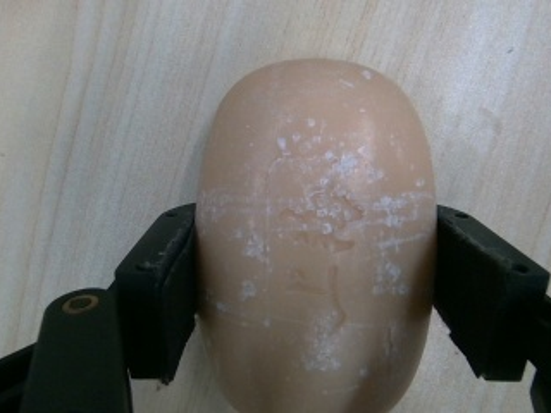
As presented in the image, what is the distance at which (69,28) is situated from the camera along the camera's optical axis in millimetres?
106

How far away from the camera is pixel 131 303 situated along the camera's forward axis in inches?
2.64

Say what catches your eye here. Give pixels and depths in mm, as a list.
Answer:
- tan soap bar (315,240): 71 mm

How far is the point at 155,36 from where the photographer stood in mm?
106

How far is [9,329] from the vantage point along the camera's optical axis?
109 millimetres

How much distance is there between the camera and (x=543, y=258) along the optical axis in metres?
0.107

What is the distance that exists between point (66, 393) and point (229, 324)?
3.3 cm

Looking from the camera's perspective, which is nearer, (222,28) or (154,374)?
(154,374)

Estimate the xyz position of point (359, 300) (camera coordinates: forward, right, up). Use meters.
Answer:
(0.072, 0.016, -0.018)

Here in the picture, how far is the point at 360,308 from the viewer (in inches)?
2.84

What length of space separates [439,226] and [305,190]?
36 millimetres

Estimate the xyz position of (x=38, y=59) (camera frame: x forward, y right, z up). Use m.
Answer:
(0.106, -0.067, 0.042)

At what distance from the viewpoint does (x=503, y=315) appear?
6.7cm

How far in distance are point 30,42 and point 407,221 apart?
4.44 inches

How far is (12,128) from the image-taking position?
107mm

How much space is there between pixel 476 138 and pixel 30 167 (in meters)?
0.128

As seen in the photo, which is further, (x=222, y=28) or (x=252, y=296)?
(x=222, y=28)
